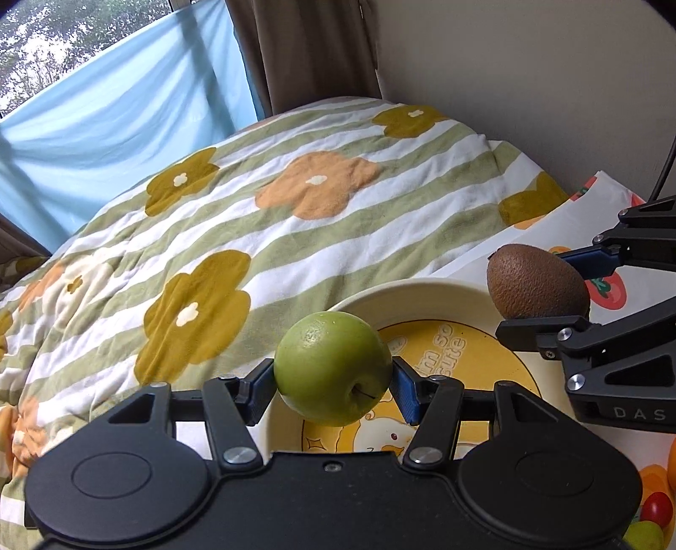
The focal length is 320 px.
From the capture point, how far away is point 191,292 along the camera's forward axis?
0.556 meters

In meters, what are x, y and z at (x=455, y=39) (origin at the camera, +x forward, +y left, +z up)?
(0.707, -0.393, 0.818)

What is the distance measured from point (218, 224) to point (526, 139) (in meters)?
0.919

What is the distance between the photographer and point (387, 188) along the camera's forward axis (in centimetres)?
65.2

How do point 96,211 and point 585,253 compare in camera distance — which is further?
point 96,211

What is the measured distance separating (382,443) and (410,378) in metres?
0.093

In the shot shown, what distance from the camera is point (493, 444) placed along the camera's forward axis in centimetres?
6.0

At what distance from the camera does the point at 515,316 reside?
137 mm

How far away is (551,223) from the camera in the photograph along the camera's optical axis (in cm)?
27.6

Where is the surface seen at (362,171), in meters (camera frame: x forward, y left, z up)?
(0.705, -0.069, 0.290)

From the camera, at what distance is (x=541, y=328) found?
11.8 cm

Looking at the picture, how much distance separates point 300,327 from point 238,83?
54.87 inches

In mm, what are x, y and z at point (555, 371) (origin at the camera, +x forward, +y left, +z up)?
(165, -146, -51)

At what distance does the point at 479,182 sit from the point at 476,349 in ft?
1.755

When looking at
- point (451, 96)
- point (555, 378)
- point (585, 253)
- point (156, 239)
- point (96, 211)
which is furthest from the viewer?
point (96, 211)

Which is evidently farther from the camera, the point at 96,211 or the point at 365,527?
the point at 96,211

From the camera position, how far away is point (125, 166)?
1.045m

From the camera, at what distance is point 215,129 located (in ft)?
3.876

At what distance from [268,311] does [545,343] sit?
41.8 cm

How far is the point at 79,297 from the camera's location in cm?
63.0

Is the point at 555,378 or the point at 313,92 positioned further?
the point at 313,92

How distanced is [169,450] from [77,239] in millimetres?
1124

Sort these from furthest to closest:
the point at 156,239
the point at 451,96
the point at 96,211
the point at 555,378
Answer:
1. the point at 96,211
2. the point at 451,96
3. the point at 156,239
4. the point at 555,378
